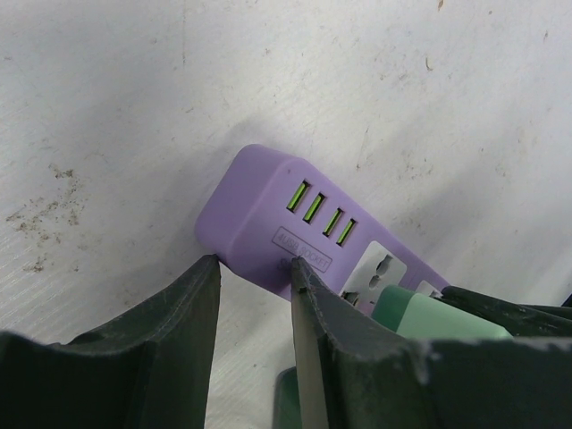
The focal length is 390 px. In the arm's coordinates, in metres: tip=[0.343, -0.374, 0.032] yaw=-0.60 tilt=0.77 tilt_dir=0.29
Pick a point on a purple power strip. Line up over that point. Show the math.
Purple power strip: at (256, 232)
Where the gripper would land: (253, 263)
Error right in the picture ≈ -0.002 m
Error up in the picture ≈ 0.014 m
Picture right, in the arm's axes = (cos(yaw), sin(yaw)) = (cos(-0.60), sin(-0.60)) = (0.825, -0.565)
Picture up, in the arm's axes = (-sin(yaw), cos(yaw)) = (0.565, 0.825)
Move = error right · picture right + error up · picture up = -0.002 · (0.825, -0.565) + 0.014 · (0.565, 0.825) = (0.006, 0.013) m
Goal = tip + move = (0.343, -0.374) + (0.006, 0.013) = (0.349, -0.361) m
Length of the move = √(0.006² + 0.013²) = 0.014 m
Already lined up (within 0.02 m)? 0.014 < 0.02, so yes
